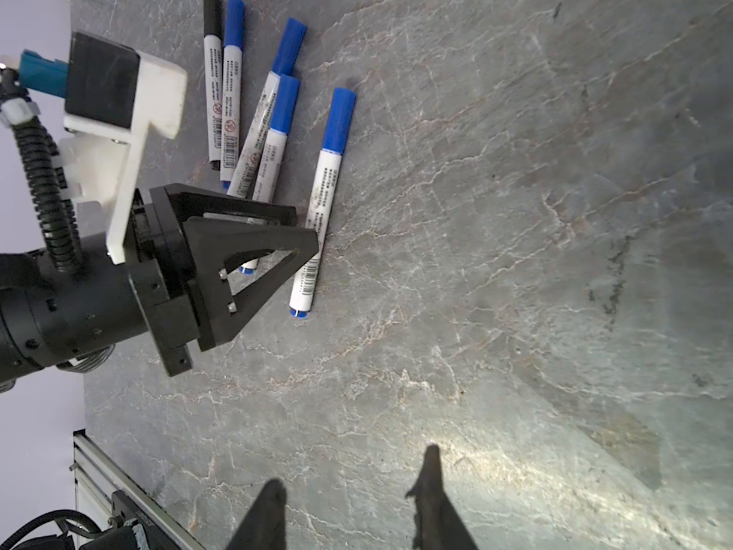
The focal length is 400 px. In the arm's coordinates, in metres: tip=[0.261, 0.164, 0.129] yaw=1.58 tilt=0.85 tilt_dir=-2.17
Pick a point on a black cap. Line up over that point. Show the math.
Black cap: pixel (211, 12)
Where the gripper would land: (526, 386)
Gap right in the image: about -0.253 m
Gap up in the image: about 0.247 m
Image right, in the arm's axes = (cos(yaw), sin(yaw)) = (cos(1.58), sin(1.58)) = (-0.009, 1.000)
Image up, in the arm's axes = (-sin(yaw), cos(yaw)) = (-1.000, -0.009)
Move = gap right * image right + gap up * image up = -0.253 * (-0.009, 1.000) + 0.247 * (-1.000, -0.009) = (-0.245, -0.255) m
Goal = tip + move = (0.261, 0.164) + (-0.245, -0.255) = (0.016, -0.091) m
Distance to move = sqrt((-0.245)^2 + (-0.255)^2) = 0.354 m
Lined up to begin with (within 0.02 m)? 0.354 >= 0.02, so no
